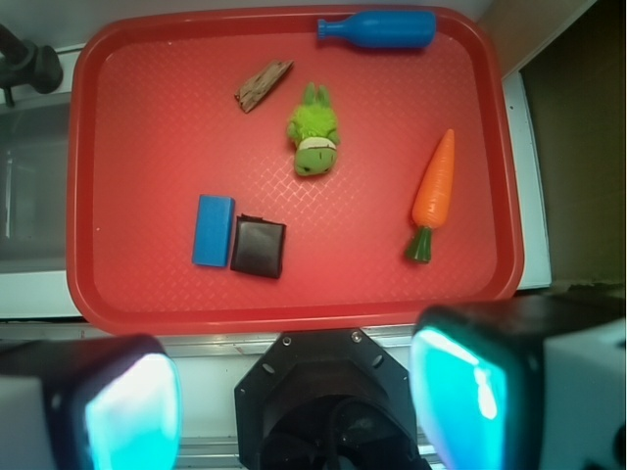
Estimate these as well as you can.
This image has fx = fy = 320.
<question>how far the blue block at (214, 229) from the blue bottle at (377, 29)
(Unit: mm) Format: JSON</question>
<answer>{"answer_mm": 236}</answer>
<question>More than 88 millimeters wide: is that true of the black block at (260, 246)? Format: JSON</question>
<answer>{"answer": false}</answer>
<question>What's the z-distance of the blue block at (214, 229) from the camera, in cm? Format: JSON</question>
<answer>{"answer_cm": 28.4}</answer>
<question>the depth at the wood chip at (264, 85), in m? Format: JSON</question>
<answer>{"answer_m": 0.294}</answer>
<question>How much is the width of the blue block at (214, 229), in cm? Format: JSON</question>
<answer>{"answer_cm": 3.0}</answer>
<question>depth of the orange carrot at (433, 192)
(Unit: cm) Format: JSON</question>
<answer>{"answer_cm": 28.3}</answer>
